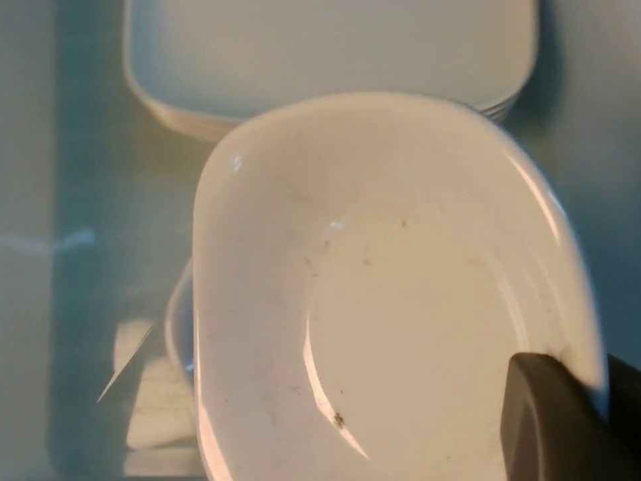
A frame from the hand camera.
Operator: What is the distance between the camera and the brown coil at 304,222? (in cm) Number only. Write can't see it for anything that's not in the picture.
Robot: can't see it
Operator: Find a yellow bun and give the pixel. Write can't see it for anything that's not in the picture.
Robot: can't see it
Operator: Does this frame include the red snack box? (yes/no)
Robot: No
